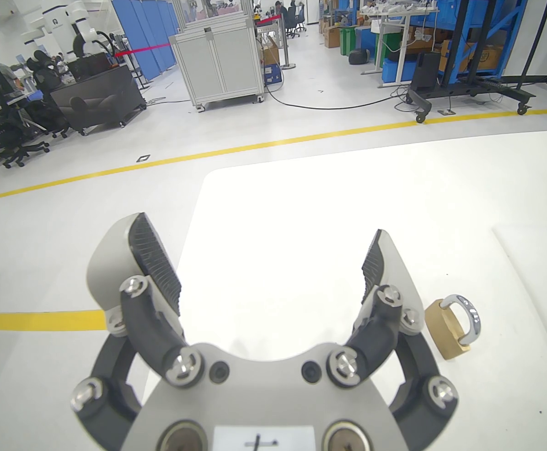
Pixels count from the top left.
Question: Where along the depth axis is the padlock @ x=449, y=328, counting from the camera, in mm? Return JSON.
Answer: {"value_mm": 181}

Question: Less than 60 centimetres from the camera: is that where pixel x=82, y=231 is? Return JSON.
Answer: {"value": false}

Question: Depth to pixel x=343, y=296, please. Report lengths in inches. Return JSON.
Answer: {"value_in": 9.6}

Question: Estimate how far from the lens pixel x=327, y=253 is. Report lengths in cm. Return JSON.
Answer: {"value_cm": 28.2}

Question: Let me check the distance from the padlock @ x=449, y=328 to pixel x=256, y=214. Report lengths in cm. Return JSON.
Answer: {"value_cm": 26.3}

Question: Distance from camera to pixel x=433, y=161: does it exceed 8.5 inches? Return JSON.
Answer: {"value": true}

